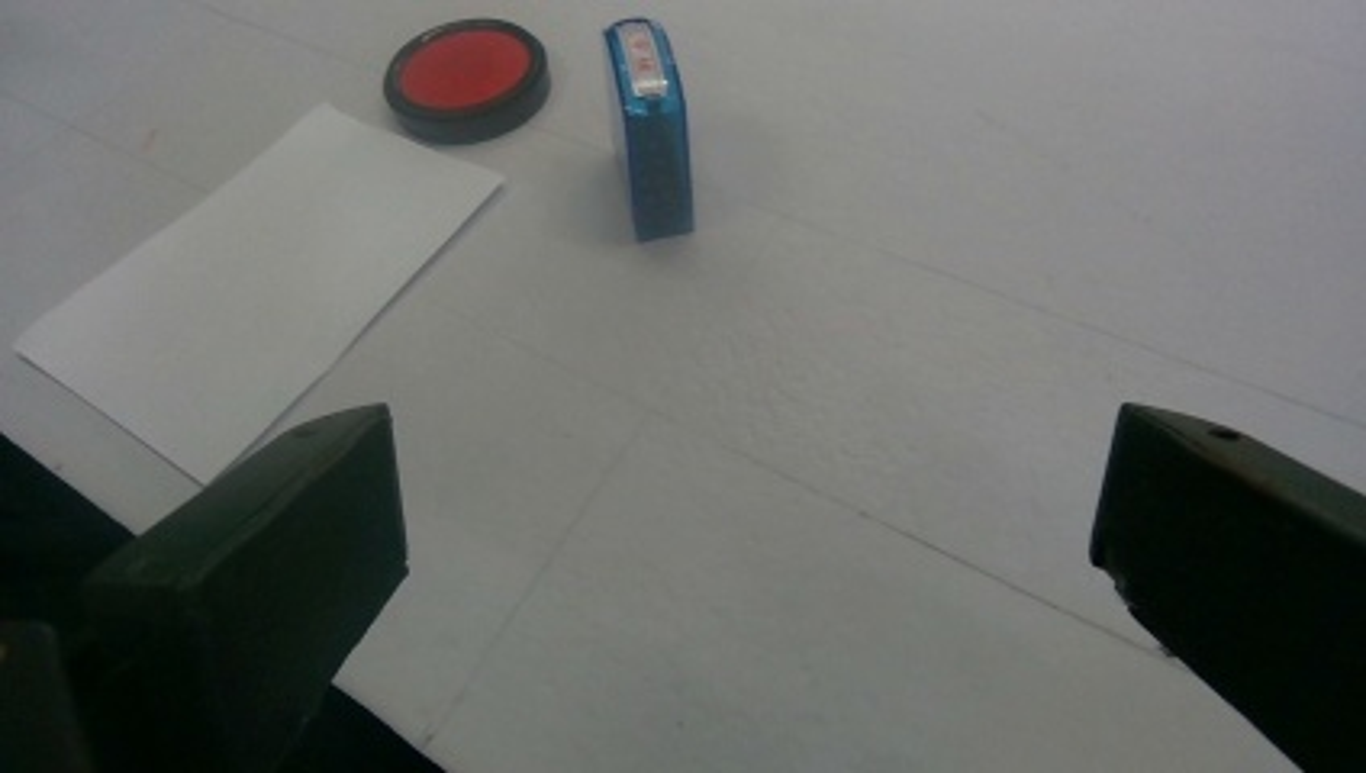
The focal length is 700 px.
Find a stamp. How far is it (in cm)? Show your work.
Pixel: (649, 130)
Edge pixels: (621, 132), (685, 123)
Size in pixels = √((685 - 621)² + (132 - 123)²) = 65 px
True size ≈ 2.0 cm
Depth = focal length · true size / size in pixels = 700 · 2.0 / 65 = 21.5 cm
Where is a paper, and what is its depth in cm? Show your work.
Pixel: (265, 281)
Edge pixels: (106, 418), (402, 140)
Size in pixels = √((402 - 106)² + (418 - 140)²) = 406 px
True size ≈ 14.5 cm
Depth = focal length · true size / size in pixels = 700 · 14.5 / 406 = 25.0 cm
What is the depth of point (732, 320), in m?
0.230
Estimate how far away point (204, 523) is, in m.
0.063
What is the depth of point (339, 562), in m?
0.075
